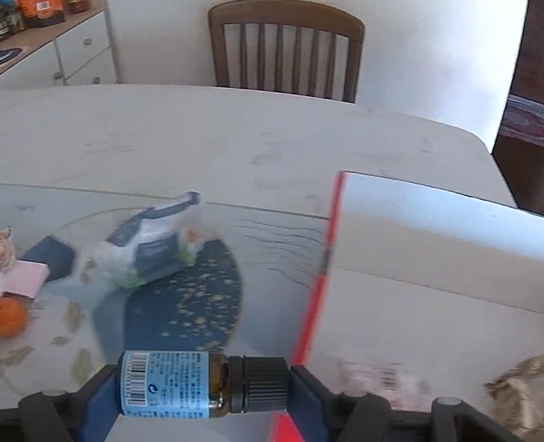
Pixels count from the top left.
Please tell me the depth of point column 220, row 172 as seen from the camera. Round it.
52 centimetres.
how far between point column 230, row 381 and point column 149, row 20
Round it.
138 centimetres.
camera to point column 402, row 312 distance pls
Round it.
37 centimetres.
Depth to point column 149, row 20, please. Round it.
126 centimetres.
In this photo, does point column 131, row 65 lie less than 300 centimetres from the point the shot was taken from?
Yes.
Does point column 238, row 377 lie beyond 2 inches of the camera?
Yes.
